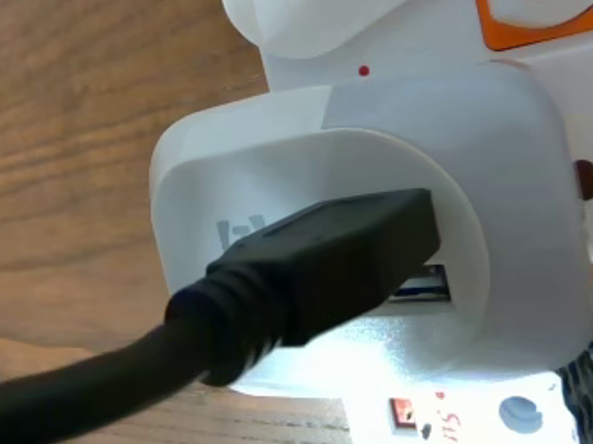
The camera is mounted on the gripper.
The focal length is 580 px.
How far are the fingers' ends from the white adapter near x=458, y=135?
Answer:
52 mm.
